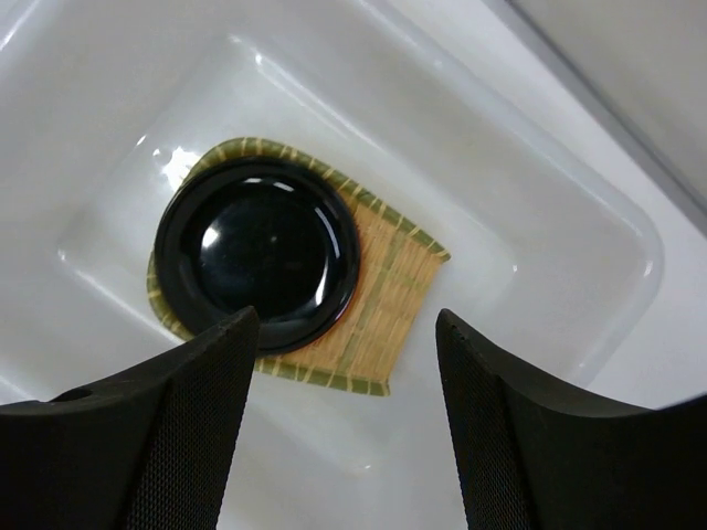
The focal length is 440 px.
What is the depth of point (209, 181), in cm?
32.0
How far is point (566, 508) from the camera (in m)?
0.06
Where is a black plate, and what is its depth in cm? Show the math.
Pixel: (256, 232)
Edge pixels: (160, 224), (355, 281)
Apparent size = sqrt((355 - 160)^2 + (281 - 224)^2) = 203 px
Real size: about 15.1 cm
Depth = focal length * real size / apparent size = 440 * 15.1 / 203 = 32.7 cm
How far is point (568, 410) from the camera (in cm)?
6.4
